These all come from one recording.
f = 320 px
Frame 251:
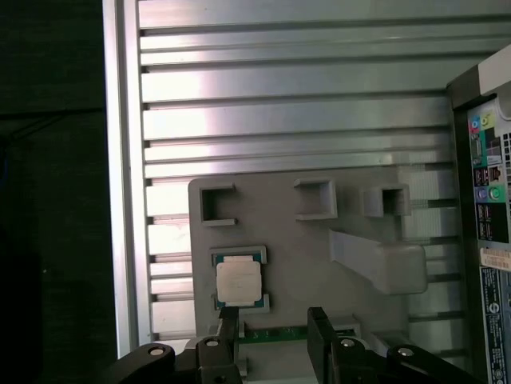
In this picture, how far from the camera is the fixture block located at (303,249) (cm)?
32.4 centimetres

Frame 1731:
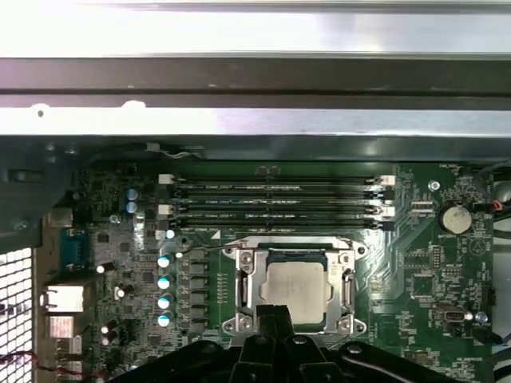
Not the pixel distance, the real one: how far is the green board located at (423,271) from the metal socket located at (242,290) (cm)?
13.1 centimetres

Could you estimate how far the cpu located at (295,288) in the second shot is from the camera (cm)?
21.8 centimetres

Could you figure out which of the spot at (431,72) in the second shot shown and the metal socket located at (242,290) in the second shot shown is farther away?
The metal socket located at (242,290) in the second shot shown

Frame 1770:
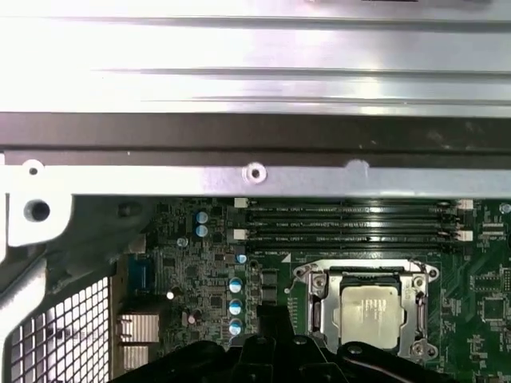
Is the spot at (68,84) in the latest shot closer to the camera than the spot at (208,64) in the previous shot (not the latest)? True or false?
False

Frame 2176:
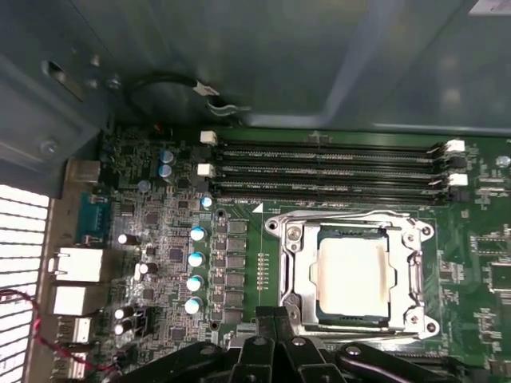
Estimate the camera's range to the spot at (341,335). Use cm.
17.9 centimetres

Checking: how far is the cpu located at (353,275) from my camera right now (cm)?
18.1 centimetres

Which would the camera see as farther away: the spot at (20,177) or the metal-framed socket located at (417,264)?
The metal-framed socket located at (417,264)

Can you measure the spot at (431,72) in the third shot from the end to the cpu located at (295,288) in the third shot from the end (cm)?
17.2 centimetres

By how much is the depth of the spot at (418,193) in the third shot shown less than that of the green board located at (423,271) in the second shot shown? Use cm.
15.4 centimetres

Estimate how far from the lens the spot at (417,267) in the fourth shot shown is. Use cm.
18.4 centimetres

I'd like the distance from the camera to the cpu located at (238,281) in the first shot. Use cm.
30.6 centimetres

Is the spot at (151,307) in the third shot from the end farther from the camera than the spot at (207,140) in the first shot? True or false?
False

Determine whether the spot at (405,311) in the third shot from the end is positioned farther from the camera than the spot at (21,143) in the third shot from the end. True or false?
True

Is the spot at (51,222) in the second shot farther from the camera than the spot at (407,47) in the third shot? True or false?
False

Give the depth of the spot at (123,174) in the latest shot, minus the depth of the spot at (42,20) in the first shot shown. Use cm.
-97.1 centimetres

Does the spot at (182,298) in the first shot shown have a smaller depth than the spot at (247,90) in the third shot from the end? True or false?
False

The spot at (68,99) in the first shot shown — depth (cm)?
115.8 centimetres

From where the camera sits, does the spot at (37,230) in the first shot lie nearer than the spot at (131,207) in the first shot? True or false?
False

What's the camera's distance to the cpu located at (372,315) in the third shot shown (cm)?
21.3 centimetres

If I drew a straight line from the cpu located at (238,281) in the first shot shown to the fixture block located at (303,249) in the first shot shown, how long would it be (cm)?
7.4 centimetres

